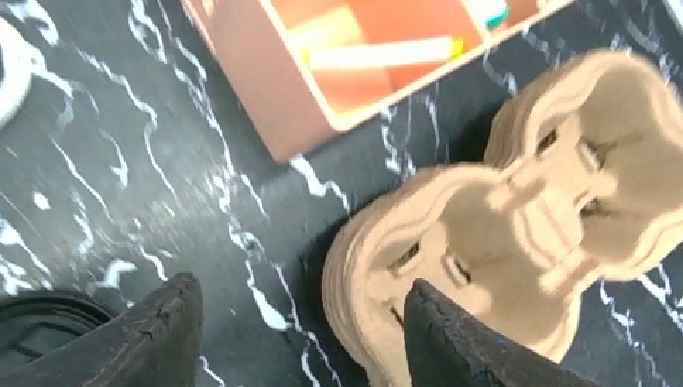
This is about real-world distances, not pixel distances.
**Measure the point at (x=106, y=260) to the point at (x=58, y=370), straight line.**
0.212 metres

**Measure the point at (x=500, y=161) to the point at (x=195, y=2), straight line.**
0.169 metres

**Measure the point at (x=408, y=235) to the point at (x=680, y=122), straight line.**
0.169 metres

